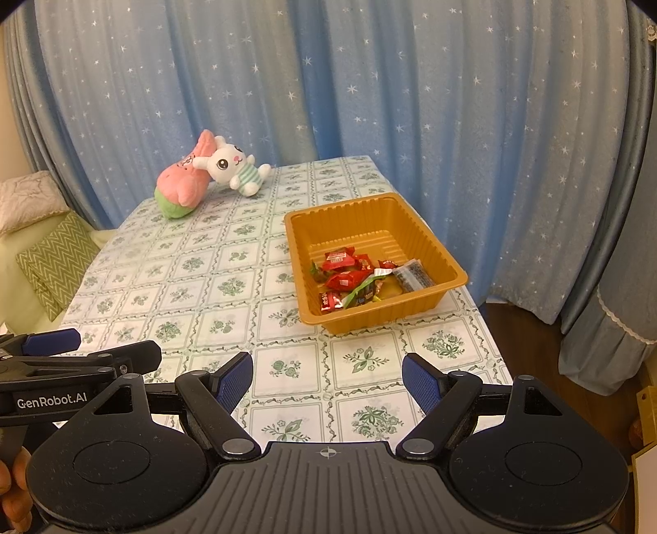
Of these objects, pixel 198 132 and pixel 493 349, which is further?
pixel 198 132

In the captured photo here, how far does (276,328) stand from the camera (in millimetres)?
431

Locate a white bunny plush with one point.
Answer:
(234, 166)

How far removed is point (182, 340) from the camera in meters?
0.44

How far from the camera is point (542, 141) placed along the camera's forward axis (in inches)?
31.60

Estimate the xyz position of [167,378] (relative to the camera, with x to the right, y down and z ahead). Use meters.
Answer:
(-0.228, 0.135, 0.383)

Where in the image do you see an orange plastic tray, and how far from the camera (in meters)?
(419, 230), 0.463 meters

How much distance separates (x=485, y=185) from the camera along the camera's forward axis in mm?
881

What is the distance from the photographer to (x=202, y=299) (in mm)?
503

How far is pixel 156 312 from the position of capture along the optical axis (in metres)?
0.49

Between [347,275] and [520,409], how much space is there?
38.9cm

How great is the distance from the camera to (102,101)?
34.37 inches

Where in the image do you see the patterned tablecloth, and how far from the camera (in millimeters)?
(197,288), 527 millimeters

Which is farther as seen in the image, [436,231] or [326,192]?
[436,231]

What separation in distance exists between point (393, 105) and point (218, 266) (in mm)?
732

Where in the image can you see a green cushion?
[58,263]

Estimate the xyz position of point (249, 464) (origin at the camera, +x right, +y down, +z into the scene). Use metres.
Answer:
(-0.015, 0.035, 0.051)

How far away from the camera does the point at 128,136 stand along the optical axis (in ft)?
3.21

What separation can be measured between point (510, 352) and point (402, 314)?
3.499 feet

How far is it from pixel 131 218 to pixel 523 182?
136.9 centimetres
